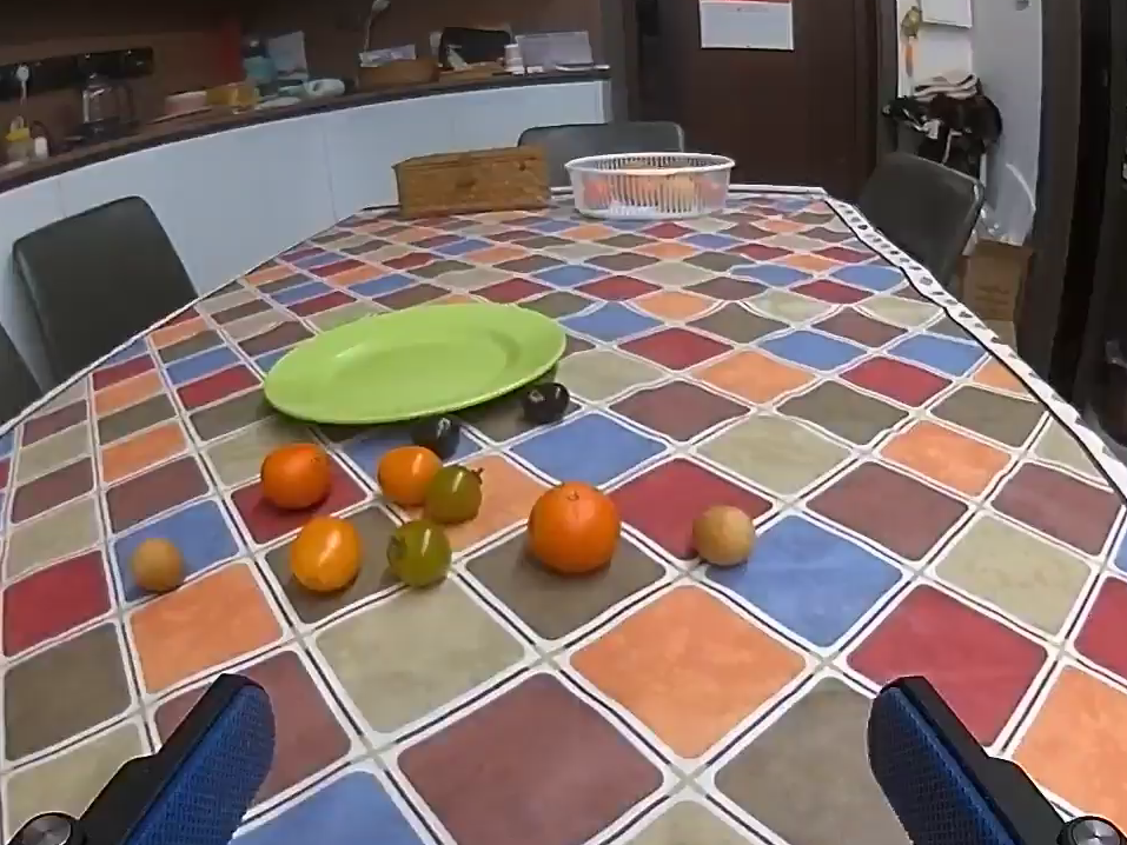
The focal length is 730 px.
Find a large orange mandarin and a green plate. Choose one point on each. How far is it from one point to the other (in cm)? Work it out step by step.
Large orange mandarin: pixel (570, 521), depth ~ 29.6 cm
Green plate: pixel (419, 361), depth ~ 52.9 cm
Offset across the image ~ 15.0 cm
Depth offset = 52.9 - 29.6 = 23.3 cm
Total distance = sqrt(offset across the image**2 + depth offset**2) = sqrt(15.0**2 + 23.3**2) = 27.7 cm
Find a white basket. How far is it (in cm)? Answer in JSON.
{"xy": [629, 186], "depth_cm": 95.9}
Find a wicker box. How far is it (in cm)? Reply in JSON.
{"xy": [498, 175], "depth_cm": 109.4}
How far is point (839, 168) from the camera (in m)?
2.327
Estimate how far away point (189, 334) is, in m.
0.680
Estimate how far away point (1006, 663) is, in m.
0.237
